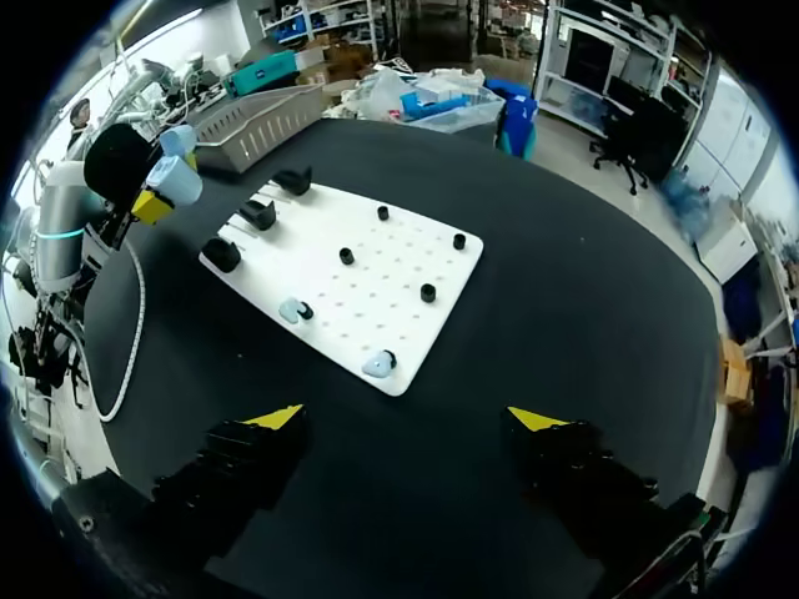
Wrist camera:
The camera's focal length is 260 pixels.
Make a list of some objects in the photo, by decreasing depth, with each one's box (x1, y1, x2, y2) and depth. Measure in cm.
1. clear plastic bin: [406, 89, 504, 134], 51.8 cm
2. gray plastic basket: [195, 85, 323, 173], 29.3 cm
3. white pegboard: [200, 185, 483, 396], 22.0 cm
4. light blue plastic part: [278, 297, 306, 324], 17.5 cm
5. light blue plastic part: [362, 351, 395, 378], 15.3 cm

